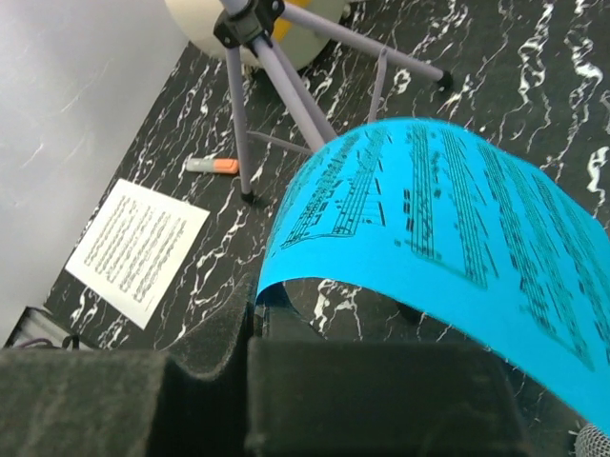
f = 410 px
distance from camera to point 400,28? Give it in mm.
646

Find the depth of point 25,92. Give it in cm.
71.1

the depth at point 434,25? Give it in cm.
61.7

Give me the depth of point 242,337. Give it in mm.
85

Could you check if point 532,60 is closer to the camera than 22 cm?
No.

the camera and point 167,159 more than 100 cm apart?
No.

